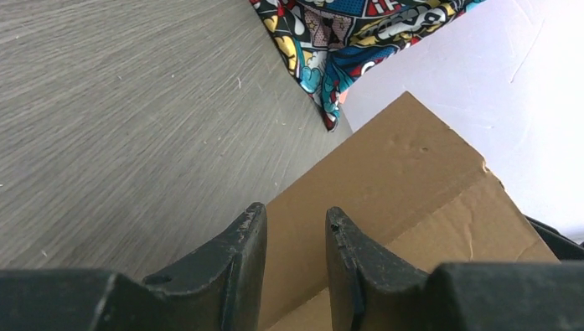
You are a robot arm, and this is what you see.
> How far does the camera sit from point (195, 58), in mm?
Maybe 322 mm.
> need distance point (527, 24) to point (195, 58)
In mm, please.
roughly 584 mm
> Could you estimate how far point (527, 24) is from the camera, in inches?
Close to 23.9 in.
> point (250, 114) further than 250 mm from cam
yep
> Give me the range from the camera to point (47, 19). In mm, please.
It's 204 mm away.
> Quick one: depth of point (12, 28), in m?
Roughly 0.186 m from the viewpoint.
